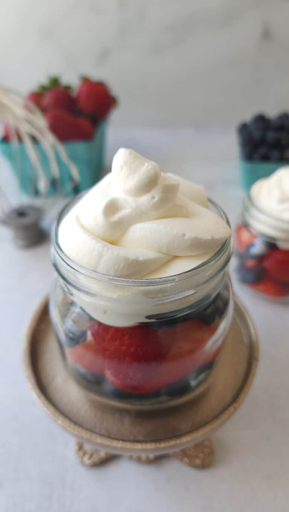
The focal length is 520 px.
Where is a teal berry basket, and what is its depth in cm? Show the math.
Location: (256, 171)
Edges: (241, 176), (288, 162)
Size in pixels = sqrt((288 - 241)**2 + (176 - 162)**2) = 49 px
Real size ~ 4.2 cm
Depth = focal length * real size / size in pixels = 520 * 4.2 / 49 = 44.6 cm
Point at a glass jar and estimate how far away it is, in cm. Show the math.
Location: (142, 327)
Edges: (54, 327), (228, 326)
Size in pixels = sqrt((228 - 54)**2 + (327 - 326)**2) = 174 px
Real size ~ 7.6 cm
Depth = focal length * real size / size in pixels = 520 * 7.6 / 174 = 22.7 cm
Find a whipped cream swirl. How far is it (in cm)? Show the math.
Location: (141, 222)
Edges: (61, 223), (224, 222)
Size in pixels = sqrt((224 - 61)**2 + (223 - 222)**2) = 163 px
Real size ~ 7.1 cm
Depth = focal length * real size / size in pixels = 520 * 7.1 / 163 = 22.7 cm
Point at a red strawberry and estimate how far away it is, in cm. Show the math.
Location: (129, 355)
Edges: (95, 321), (155, 388)
Size in pixels = sqrt((155 - 95)**2 + (388 - 321)**2) = 90 px
Real size ~ 3.9 cm
Depth = focal length * real size / size in pixels = 520 * 3.9 / 90 = 22.5 cm
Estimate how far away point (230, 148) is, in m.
0.545
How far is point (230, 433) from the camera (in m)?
0.275
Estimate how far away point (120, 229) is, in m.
0.229
